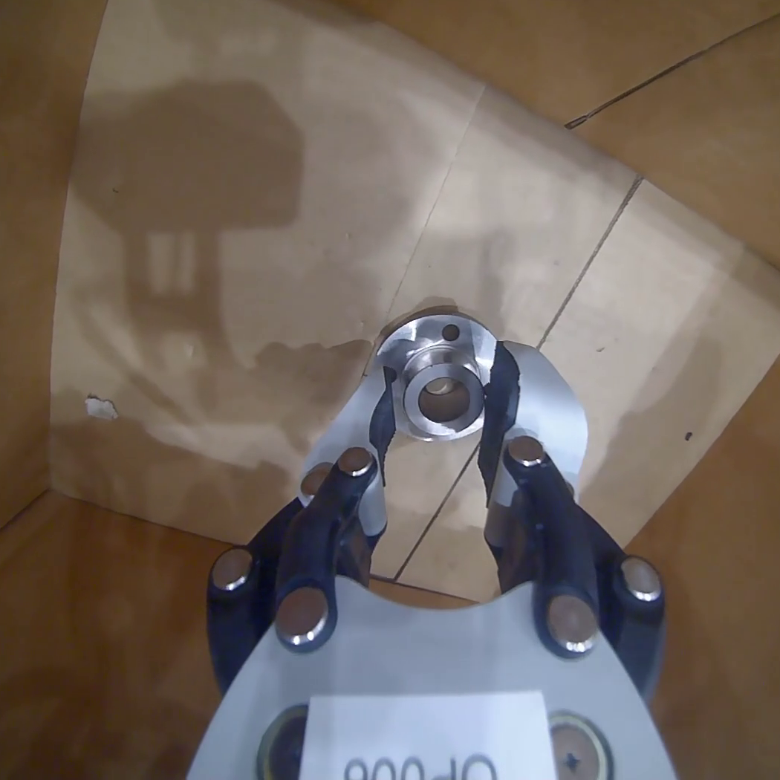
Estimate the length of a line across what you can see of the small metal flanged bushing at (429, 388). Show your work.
Physical span ~ 4.9 cm
Edge pixels: (421, 439), (441, 314)
Span in pixels = sqrt((441 - 421)**2 + (439 - 314)**2) = 127 px
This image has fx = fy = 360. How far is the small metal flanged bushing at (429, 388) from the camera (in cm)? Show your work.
Depth = focal length * physical span / span in pixels = 360 * 4.9 / 127 = 13.9 cm
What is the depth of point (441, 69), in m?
0.106
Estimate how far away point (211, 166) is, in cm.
11.1
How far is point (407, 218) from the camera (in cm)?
12.3
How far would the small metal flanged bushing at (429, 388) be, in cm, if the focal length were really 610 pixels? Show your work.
Depth = focal length * physical span / span in pixels = 610 * 4.9 / 127 = 23.5 cm
